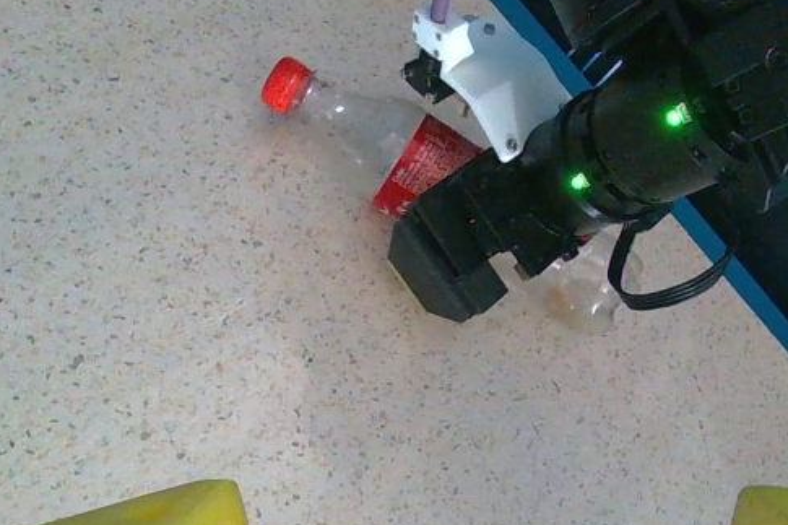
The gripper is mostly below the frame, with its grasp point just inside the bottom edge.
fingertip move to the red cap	left: 4.5 inches, up: 0.4 inches and forward: 11.5 inches
